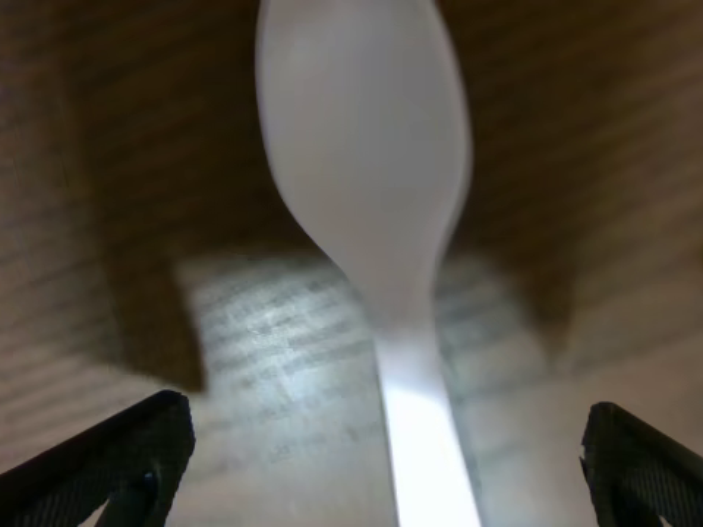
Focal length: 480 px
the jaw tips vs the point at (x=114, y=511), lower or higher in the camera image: Higher.
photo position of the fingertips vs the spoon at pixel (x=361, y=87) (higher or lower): Lower.
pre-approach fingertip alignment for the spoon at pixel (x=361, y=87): Left by 4 mm, then up by 64 mm.
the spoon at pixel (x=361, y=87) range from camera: 81 mm.
